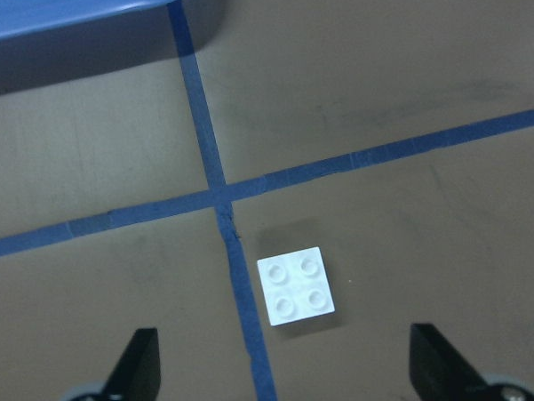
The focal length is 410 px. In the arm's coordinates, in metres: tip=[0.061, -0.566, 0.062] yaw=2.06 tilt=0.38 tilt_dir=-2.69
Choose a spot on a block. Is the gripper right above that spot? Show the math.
Block: at (296, 289)
Where the gripper would land: (273, 327)
Error right in the image ≈ 0.011 m
Error up in the image ≈ 0.018 m
Image right, in the arm's axes = (cos(yaw), sin(yaw)) = (cos(2.06), sin(2.06)) = (-0.470, 0.883)
Image up, in the arm's axes = (-sin(yaw), cos(yaw)) = (-0.883, -0.470)
Move = error right × image right + error up × image up = 0.011 × (-0.470, 0.883) + 0.018 × (-0.883, -0.470) = (-0.021, 0.001) m
Target = tip + move = (0.061, -0.566) + (-0.021, 0.001) = (0.040, -0.565) m
Distance to move = √((-0.021)² + 0.001²) = 0.021 m
Lined up (within 0.02 m)? 0.021 ≥ 0.02, so no
